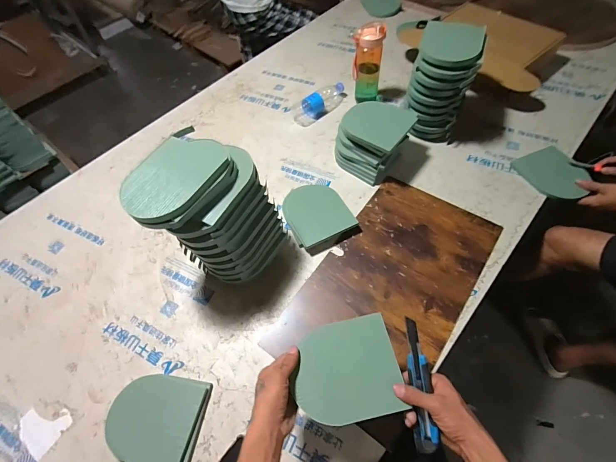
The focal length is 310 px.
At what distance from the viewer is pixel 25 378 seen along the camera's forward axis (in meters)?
0.681

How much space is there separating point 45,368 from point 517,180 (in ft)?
4.110

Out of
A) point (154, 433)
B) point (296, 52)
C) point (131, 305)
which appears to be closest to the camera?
point (154, 433)

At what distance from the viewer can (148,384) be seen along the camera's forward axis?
0.633 meters

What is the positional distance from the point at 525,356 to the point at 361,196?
1.218 m

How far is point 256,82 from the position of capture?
3.843ft

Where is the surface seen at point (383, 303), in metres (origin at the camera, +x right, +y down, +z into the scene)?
(0.168, 0.162, 0.702)

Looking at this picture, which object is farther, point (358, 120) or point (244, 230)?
point (358, 120)

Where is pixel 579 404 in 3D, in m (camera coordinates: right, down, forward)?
(1.174, 0.750, 1.355)

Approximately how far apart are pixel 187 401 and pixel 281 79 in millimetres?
1074

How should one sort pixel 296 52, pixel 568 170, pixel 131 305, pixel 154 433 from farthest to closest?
pixel 296 52
pixel 568 170
pixel 131 305
pixel 154 433

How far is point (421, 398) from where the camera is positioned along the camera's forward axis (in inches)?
17.78

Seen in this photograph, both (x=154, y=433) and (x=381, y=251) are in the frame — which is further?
(x=381, y=251)

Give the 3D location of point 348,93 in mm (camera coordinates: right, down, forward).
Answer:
(147, -491, 1122)

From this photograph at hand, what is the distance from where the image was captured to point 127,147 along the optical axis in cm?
104.1

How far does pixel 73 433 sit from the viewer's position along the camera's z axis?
0.618m

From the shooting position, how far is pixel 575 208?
2.750 ft

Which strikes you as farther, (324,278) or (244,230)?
(324,278)

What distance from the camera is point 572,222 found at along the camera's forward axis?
0.856 metres

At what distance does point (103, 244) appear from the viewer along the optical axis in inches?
33.49

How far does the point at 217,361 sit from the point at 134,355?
0.630 feet

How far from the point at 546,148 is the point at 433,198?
41.5 cm

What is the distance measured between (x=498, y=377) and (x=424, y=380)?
1.036 m
